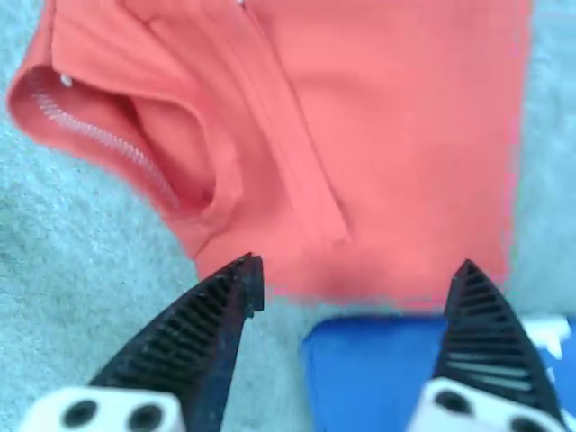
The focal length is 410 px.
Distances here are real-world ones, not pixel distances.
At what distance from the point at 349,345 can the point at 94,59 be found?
0.520 feet

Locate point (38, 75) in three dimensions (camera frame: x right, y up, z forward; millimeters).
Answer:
(-88, 49, 147)

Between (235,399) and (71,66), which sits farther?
(235,399)

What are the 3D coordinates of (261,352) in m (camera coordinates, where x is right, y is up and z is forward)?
(-0.012, -0.079, 0.231)

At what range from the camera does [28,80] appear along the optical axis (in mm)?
146

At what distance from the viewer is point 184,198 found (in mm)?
177

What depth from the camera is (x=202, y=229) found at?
7.18 inches

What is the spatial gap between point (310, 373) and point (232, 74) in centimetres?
13.8

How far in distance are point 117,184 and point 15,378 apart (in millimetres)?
175

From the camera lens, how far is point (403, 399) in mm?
197

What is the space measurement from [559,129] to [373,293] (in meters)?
0.102

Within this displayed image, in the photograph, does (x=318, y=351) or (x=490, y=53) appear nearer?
(x=490, y=53)

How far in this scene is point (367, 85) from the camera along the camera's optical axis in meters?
0.157

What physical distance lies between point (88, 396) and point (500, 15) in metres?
0.164

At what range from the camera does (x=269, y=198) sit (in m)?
0.177

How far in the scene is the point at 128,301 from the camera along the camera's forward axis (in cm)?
22.6

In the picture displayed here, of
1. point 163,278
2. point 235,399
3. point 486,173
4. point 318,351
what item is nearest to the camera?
point 486,173

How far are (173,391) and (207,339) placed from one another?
0.050ft

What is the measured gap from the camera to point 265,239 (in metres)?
0.186

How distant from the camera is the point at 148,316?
0.229 metres

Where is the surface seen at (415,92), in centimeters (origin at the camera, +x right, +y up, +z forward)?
(5.0, 4.5, 15.5)

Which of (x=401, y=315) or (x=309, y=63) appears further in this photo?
(x=401, y=315)

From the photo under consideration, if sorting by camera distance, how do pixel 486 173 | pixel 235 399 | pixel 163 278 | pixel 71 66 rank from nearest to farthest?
pixel 71 66 < pixel 486 173 < pixel 163 278 < pixel 235 399
